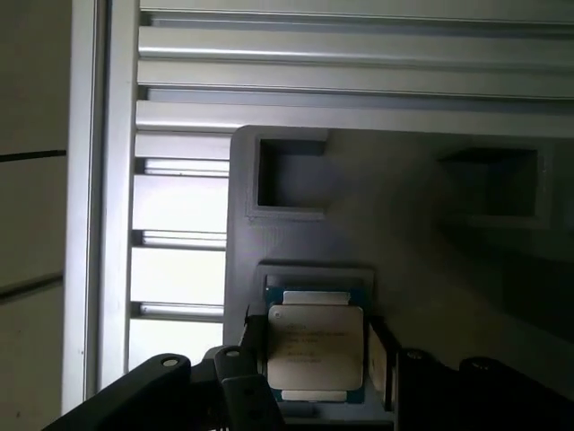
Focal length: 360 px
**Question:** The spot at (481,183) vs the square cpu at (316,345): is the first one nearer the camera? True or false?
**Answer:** false

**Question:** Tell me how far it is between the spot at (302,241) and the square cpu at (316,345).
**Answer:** Just about 5.3 cm.

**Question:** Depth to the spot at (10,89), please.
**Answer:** I'd say 102.0 cm.

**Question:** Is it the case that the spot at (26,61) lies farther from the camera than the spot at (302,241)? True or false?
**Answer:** true

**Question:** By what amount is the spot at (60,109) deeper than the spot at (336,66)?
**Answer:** Around 82.7 cm, I think.

